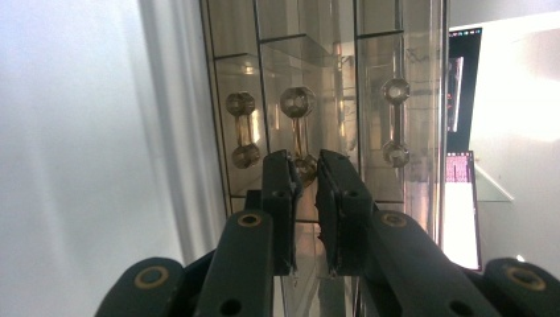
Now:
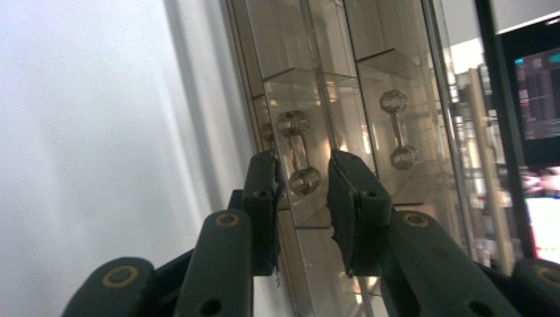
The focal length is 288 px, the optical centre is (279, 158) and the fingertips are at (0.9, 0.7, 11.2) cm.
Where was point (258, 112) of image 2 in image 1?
[218, 78]
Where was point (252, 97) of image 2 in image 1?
[214, 56]
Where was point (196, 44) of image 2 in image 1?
out of view
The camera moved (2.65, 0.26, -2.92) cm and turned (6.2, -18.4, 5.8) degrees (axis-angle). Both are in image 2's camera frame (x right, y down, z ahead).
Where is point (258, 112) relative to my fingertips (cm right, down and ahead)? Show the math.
Match in image 1: (218, 78)
Lens distortion: small
Corrected for the turn = (218, 78) rotated by (-6.2, 18.4, -5.8) degrees = (306, 114)
Parallax in x = 306 − 258 = 48 px
Pixels from centre = 306 − 279 = 27 px
Depth = (focal length × move right − pixels from centre × move ahead) / parallax = (288 × 2.65 − 27 × (-2.92)) / 48 = (763.2 − (-78.84)) / 48 = 842.04 / 48 = 17.5 cm
Right of the camera = (x − centre x) × depth / focal length = (258 − 279) × 17.5 / 288 = -1.3 cm
Down from the camera = (y − centre y) × depth / focal length = (112 − 158) × 17.5 / 288 = -2.8 cm
From the fingertips = (right, down, depth) − fingertips = (-1.3, -2.8, 17.5) − (0.9, 0.7, 11.2) = (-2.2, -3.5, 6.3) cm
Between the fingers? no
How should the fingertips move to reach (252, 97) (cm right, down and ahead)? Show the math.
Match in image 1: (214, 56)
Lens distortion: small
Corrected for the turn = (214, 56) rotated by (-6.2, 18.4, -5.8) degrees = (300, 94)
Parallax in x = 300 − 252 = 48 px
Pixels from centre = 300 − 279 = 21 px
Depth = (focal length × move right − pixels from centre × move ahead) / parallax = (288 × 2.65 − 21 × (-2.92)) / 48 = (763.2 − (-61.32)) / 48 = 824.52 / 48 = 17.2 cm
Right of the camera = (x − centre x) × depth / focal length = (252 − 279) × 17.2 / 288 = -1.6 cm
Down from the camera = (y − centre y) × depth / focal length = (97 − 158) × 17.2 / 288 = -3.6 cm
From the fingertips = (right, down, depth) − fingertips = (-1.6, -3.6, 17.2) − (0.9, 0.7, 11.2) = (-2.5, -4.3, 6.0) cm
Between the fingers? no
